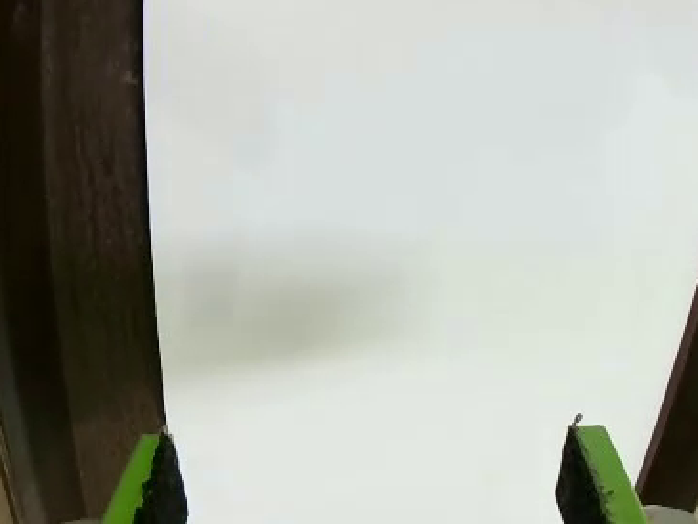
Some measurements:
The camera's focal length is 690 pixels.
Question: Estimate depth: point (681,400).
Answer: 29.1 centimetres.

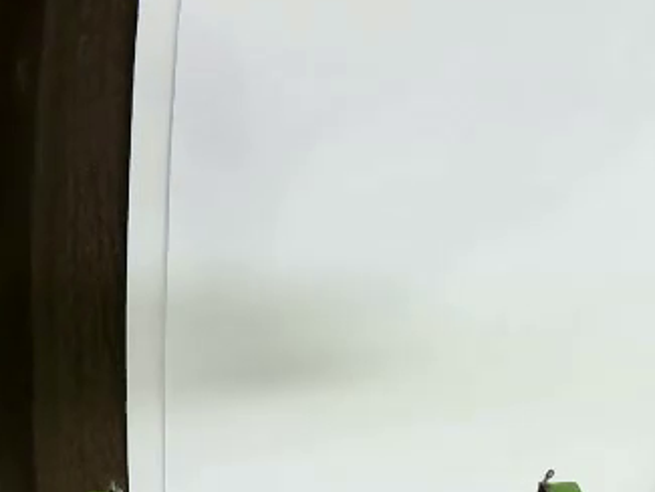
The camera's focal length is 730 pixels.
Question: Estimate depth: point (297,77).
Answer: 18.4 centimetres.

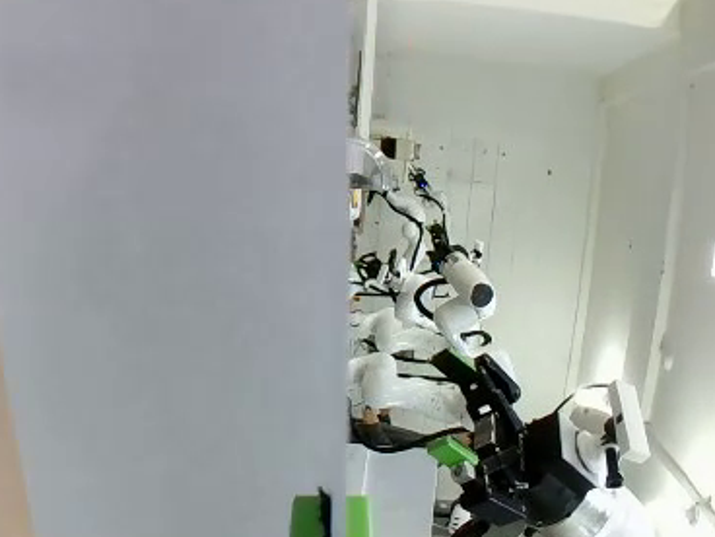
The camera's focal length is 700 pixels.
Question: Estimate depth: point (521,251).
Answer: 497.5 centimetres.

